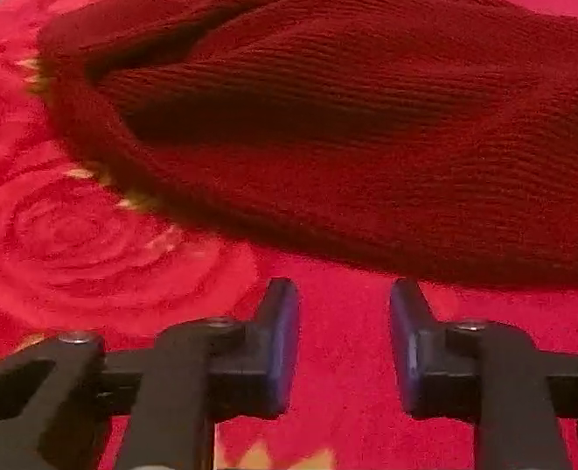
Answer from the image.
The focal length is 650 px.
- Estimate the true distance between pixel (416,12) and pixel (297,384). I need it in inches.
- roughly 11 inches
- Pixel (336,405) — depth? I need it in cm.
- roughly 27 centimetres
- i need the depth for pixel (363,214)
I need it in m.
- roughly 0.35 metres
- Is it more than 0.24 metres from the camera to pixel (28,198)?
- yes
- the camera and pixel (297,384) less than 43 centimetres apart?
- yes
